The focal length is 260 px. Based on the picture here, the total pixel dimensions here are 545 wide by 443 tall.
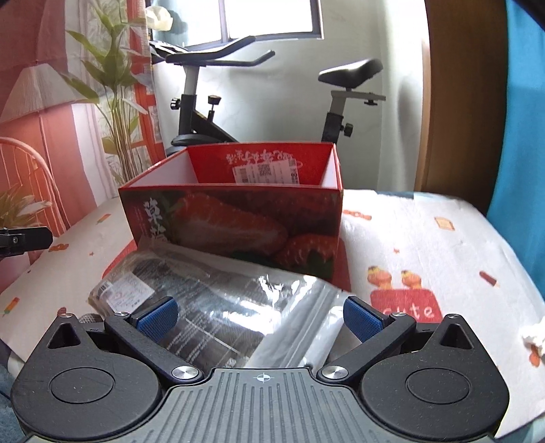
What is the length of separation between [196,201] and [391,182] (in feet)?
2.99

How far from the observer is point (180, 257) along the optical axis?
0.990 ft

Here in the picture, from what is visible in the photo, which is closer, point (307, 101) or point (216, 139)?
point (216, 139)

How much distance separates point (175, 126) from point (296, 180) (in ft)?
3.32

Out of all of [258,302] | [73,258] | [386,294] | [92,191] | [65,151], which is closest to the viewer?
[258,302]

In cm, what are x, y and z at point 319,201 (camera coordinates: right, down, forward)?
(6.2, -3.9, 26.6)

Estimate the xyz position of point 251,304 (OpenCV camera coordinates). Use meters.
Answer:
(-0.009, 0.056, 0.213)

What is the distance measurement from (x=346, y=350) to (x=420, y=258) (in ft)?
0.69

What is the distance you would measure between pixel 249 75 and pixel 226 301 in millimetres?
1173

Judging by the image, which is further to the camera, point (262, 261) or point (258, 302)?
point (262, 261)

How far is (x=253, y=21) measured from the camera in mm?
991

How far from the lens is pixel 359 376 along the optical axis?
6.3cm

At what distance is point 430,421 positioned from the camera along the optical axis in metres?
0.04

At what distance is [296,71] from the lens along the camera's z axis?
3.249ft

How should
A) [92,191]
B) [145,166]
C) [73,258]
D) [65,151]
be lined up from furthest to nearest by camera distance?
1. [145,166]
2. [92,191]
3. [65,151]
4. [73,258]

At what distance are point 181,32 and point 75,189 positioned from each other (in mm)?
1222

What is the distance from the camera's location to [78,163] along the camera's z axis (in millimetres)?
530

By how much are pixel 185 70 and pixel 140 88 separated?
224mm

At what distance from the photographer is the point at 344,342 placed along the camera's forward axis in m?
0.24

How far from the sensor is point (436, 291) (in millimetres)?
279

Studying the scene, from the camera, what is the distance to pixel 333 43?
2.875 feet

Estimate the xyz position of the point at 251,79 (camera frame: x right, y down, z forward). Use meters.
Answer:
(-0.051, -0.760, 1.053)
